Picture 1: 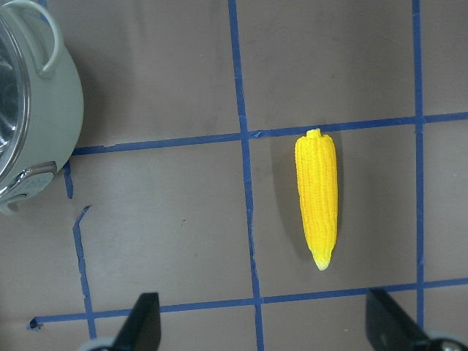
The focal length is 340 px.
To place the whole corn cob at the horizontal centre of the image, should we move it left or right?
left
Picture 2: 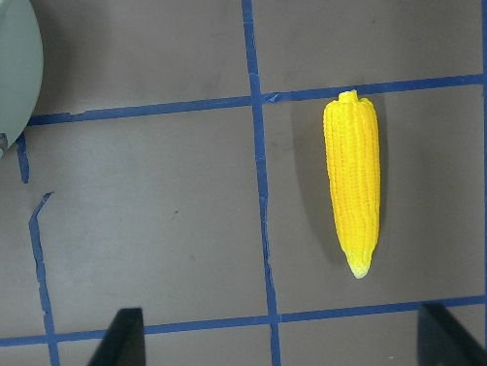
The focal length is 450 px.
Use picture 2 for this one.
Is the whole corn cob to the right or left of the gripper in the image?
right
